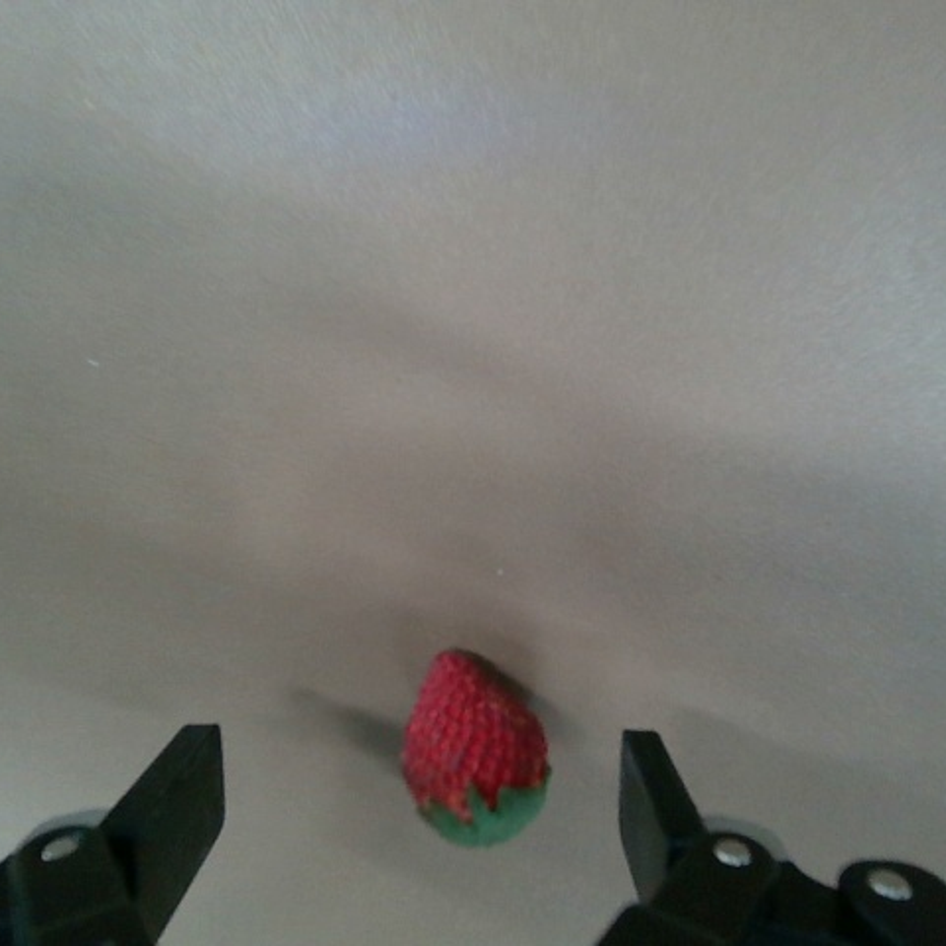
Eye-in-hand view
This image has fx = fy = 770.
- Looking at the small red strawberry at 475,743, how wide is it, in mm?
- 33mm
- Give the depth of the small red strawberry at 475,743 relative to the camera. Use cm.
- About 15.2cm from the camera.
